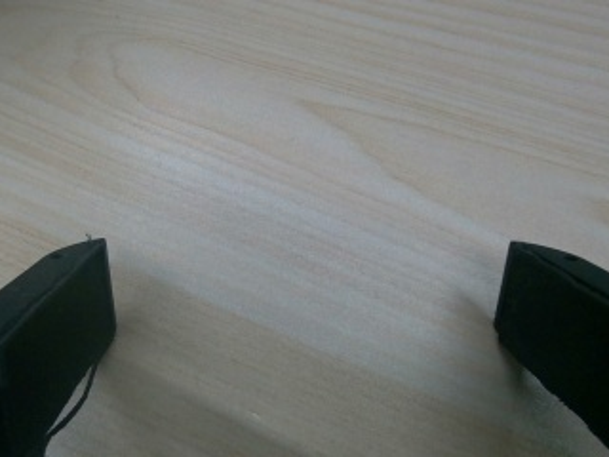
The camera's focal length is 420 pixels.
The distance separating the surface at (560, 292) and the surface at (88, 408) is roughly 0.096 meters.
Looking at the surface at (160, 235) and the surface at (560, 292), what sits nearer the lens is the surface at (560, 292).
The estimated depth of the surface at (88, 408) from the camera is 0.086 meters.
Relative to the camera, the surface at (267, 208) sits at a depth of 0.113 meters.
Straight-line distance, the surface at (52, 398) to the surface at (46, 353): 0.008 meters.
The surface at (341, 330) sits 0.099 meters from the camera.
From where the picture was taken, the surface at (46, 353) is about 0.056 meters away.
